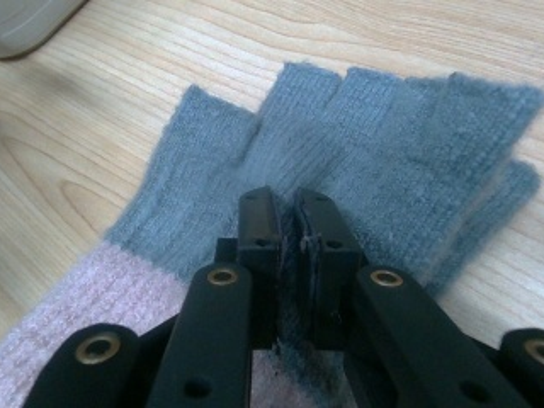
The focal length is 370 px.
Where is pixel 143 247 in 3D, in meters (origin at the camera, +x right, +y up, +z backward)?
(-0.042, -0.014, -0.119)

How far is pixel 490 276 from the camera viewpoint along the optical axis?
121mm

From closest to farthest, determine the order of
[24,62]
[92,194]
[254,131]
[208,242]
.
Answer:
[208,242] → [254,131] → [92,194] → [24,62]

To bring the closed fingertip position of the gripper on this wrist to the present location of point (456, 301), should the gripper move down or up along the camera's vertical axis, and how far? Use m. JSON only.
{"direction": "down", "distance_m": 0.022}

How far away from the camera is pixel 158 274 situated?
0.359ft

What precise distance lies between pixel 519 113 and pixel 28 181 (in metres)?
0.188

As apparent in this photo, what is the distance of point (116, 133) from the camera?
0.546 ft

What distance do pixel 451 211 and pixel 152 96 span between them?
0.453ft

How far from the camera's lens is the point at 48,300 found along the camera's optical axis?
0.127 m

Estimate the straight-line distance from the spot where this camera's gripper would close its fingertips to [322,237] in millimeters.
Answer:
36

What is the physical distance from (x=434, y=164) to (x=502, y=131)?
0.064 ft

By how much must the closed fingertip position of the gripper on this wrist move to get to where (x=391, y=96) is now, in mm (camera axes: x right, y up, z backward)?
(39, 42, -13)

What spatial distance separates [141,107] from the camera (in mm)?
171

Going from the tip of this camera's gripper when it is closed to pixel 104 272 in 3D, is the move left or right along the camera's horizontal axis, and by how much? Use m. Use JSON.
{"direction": "left", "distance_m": 0.059}

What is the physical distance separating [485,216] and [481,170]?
1.2 centimetres

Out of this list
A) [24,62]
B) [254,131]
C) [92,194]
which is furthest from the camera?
[24,62]

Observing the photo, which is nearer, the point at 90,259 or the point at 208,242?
the point at 208,242

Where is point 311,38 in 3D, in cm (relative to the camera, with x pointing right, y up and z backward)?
(1.8, 7.8, -17.5)

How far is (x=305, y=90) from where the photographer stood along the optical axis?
0.145 m

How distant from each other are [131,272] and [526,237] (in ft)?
0.422

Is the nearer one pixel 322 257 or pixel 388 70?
pixel 322 257

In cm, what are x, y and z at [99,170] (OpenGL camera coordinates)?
(-7.7, 1.5, -15.9)

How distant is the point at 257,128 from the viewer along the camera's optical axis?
0.133 m

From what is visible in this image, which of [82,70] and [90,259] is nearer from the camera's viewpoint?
[90,259]

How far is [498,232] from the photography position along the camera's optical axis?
0.389 ft

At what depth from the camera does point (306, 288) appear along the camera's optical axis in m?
0.081

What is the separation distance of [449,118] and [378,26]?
0.088m
